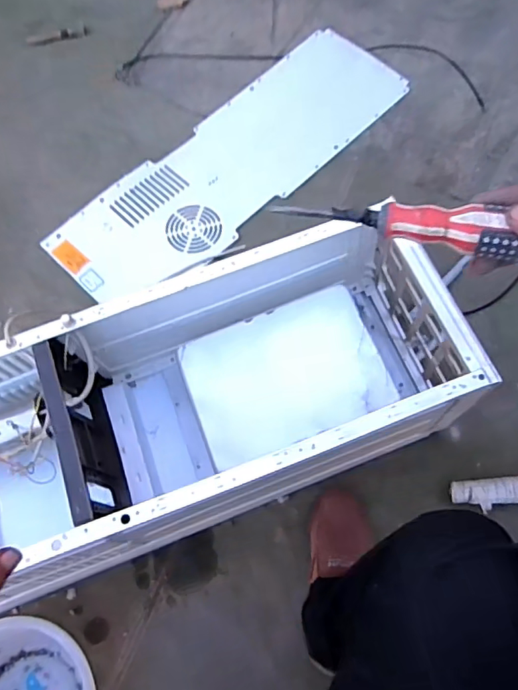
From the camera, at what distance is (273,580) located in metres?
0.78

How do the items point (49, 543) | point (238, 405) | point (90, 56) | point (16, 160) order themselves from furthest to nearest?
point (90, 56)
point (16, 160)
point (238, 405)
point (49, 543)

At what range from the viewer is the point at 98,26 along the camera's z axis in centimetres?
133.7

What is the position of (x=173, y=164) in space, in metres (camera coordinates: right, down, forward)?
(-0.187, -0.398, 1.162)

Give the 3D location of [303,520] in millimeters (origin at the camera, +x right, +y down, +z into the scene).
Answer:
(70, 276, 795)

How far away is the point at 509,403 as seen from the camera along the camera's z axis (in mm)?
880

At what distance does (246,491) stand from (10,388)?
1.329 feet

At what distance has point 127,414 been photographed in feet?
2.77

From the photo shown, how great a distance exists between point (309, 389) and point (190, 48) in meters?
0.98

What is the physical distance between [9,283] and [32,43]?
670 millimetres

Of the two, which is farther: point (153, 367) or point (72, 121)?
point (72, 121)

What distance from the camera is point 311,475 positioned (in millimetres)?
810

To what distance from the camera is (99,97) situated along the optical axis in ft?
4.06

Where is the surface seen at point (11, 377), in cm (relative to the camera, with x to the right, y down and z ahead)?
(-37.5, 5.0, 79.9)

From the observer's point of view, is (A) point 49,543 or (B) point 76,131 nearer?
(A) point 49,543

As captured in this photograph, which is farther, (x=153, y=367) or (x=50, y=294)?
(x=50, y=294)

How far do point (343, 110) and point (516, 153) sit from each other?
387 millimetres

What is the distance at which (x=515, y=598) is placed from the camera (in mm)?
372

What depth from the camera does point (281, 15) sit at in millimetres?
1314

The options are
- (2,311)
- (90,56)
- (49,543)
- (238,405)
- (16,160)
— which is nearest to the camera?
(49,543)

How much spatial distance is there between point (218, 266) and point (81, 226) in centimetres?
52.3

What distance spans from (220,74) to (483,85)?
61.4 cm

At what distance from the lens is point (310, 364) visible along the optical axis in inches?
30.45
